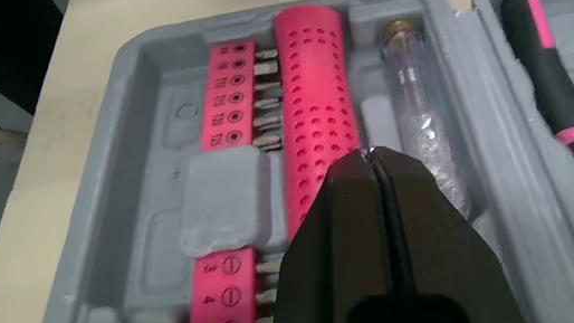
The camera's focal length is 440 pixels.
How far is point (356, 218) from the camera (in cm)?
6.7
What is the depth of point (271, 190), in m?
0.122
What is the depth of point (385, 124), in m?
0.133
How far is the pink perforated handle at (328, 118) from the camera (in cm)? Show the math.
Actual size ≈ 2.1 cm
Edges: (284, 122), (354, 117)
Size in the image = sqrt((354 - 284)^2 + (122 - 117)^2) = 70 px
Distance = focal length * actual size / size in the image = 440 * 2.1 / 70 = 13.2 cm
